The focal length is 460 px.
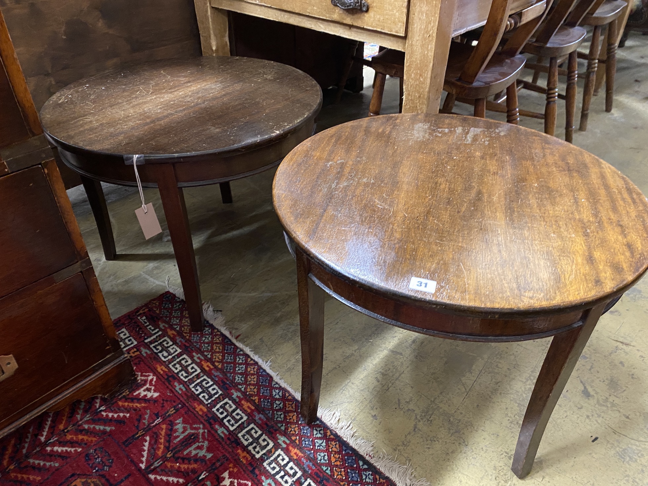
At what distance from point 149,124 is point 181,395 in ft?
2.47

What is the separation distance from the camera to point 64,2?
1691 mm

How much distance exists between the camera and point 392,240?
2.64 feet

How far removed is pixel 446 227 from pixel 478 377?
0.71 m

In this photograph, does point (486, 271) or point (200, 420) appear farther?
point (200, 420)

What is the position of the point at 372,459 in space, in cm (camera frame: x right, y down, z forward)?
(12, 54, 114)

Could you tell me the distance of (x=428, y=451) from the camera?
1159 millimetres

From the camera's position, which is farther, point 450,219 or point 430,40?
point 430,40

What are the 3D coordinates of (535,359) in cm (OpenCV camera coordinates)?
(66, 36, 142)

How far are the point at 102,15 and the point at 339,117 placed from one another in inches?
57.4

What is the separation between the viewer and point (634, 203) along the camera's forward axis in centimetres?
89

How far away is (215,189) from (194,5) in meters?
0.83

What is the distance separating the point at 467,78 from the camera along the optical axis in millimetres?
1655

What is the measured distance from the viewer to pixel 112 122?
3.99 ft

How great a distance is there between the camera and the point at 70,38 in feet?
5.77

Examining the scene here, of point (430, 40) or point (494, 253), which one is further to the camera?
point (430, 40)

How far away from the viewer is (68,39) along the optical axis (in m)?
1.75

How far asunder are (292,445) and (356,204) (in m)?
0.67

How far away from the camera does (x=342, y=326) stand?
1531 mm

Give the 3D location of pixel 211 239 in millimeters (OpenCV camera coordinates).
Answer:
(-472, -16, 1911)

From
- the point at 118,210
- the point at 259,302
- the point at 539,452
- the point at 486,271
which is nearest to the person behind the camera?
the point at 486,271

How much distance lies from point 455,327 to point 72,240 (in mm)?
847

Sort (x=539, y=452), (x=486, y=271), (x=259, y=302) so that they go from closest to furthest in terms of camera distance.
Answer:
(x=486, y=271), (x=539, y=452), (x=259, y=302)
